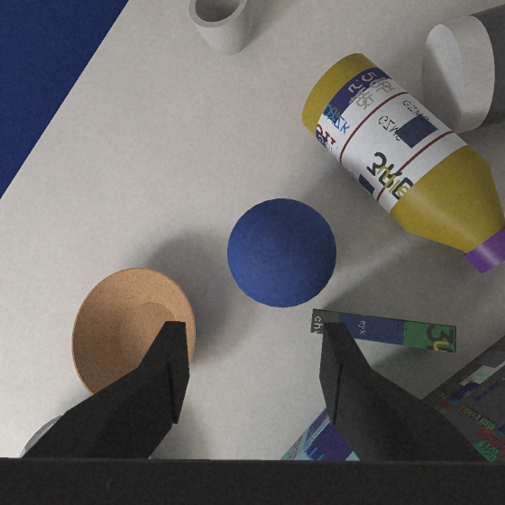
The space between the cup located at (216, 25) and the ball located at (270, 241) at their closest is 14 centimeters.
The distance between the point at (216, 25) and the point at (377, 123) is 15 centimeters.
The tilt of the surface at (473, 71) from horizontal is 30°.
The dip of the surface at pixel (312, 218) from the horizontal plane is 52°.
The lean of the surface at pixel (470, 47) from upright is 82°.
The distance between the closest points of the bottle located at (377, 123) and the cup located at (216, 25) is 9 centimeters.
